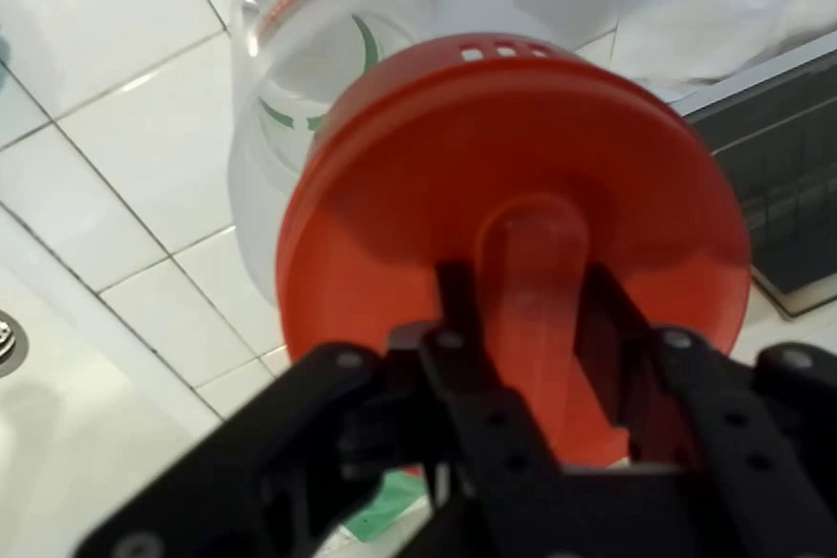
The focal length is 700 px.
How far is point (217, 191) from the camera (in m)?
0.441
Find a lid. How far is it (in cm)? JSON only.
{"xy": [501, 161], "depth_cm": 15.3}
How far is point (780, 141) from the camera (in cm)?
42.8
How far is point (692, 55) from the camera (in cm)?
44.5
